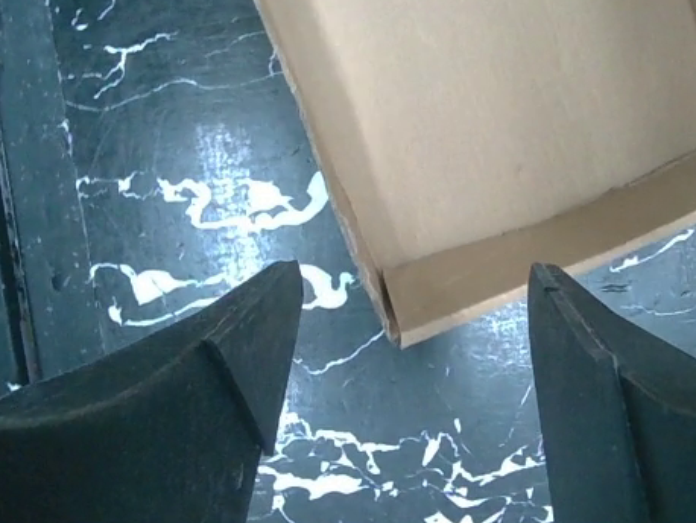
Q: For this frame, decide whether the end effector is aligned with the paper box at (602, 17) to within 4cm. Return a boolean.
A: False
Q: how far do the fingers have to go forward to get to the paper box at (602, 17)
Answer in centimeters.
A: Roughly 17.5cm.
